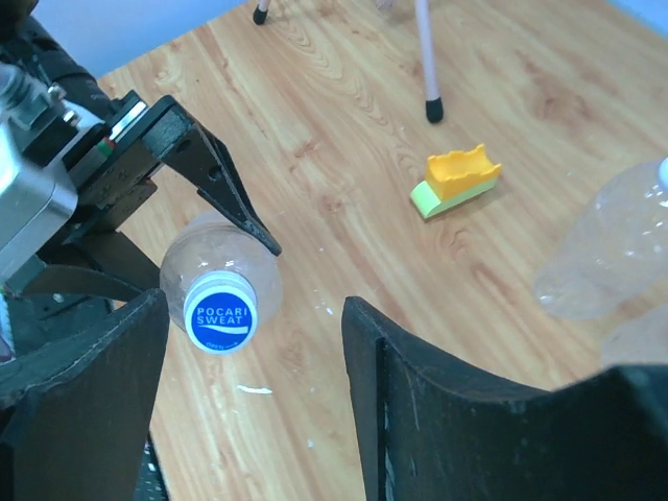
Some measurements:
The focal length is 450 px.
Q: Suppose the lens is sharp at the distance of the orange-and-green block seen at [461, 171]. Is the white cap seen at [221, 297] blurry from being behind the focus or in front of the focus?
A: In front of the focus.
Q: Which vertical line of a 3x3 composition grid lies closer to the orange-and-green block seen at [461, 171]: right or left?
A: Right.
Q: Switching sharp focus from the orange-and-green block seen at [461, 171] to the white cap seen at [221, 297], should the focus distance move farther or nearer?
A: Nearer.
Q: In the camera image, which side of the orange-and-green block seen at [461, 171], left or right, is the one nearer the gripper?
A: Left.
